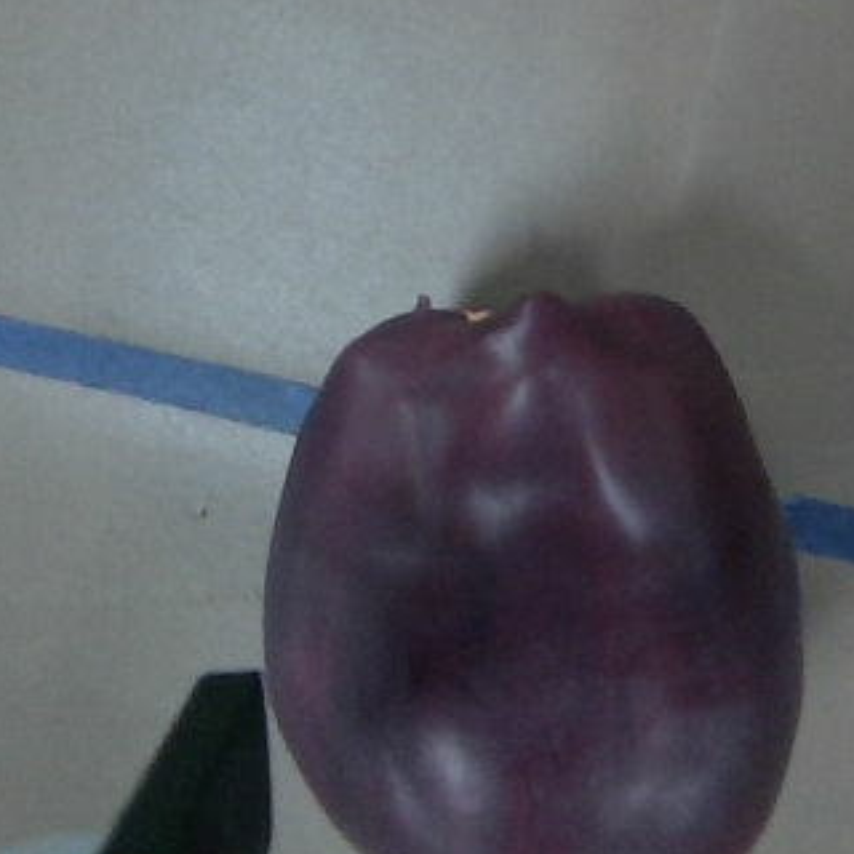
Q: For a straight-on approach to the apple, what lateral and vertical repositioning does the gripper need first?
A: 13 mm to the left, then 12 mm up.
